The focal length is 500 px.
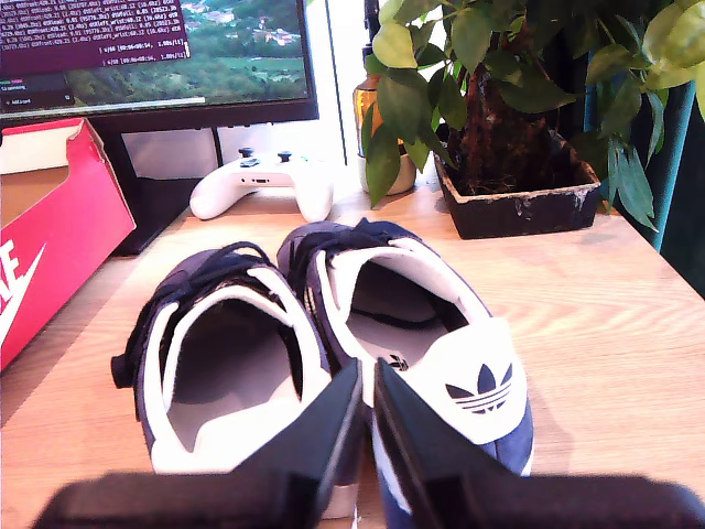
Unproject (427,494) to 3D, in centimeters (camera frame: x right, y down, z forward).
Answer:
(1.0, 3.3, 7.2)

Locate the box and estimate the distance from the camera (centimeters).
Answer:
(55, 241), 38.1 centimeters

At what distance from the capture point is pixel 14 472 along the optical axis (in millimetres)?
275

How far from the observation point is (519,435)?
0.682 ft

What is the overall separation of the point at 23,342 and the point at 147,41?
256 mm

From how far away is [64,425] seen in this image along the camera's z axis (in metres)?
0.30

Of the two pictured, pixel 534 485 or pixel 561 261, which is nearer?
pixel 534 485

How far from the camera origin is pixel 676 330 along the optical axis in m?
0.32

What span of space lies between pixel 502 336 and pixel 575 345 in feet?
0.41

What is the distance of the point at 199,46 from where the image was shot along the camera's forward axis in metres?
0.42

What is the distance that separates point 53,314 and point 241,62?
0.25 metres

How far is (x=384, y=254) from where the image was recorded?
272 mm

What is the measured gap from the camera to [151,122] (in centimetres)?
45.3

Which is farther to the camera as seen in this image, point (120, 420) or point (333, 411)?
point (120, 420)

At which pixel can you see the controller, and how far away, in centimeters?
[264, 183], 52.9 centimeters

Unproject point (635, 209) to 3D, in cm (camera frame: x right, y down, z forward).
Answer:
(24.4, -4.8, 44.6)

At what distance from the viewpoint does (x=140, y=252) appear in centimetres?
48.8

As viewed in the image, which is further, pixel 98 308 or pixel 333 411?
pixel 98 308

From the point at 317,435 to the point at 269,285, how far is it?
0.17 metres
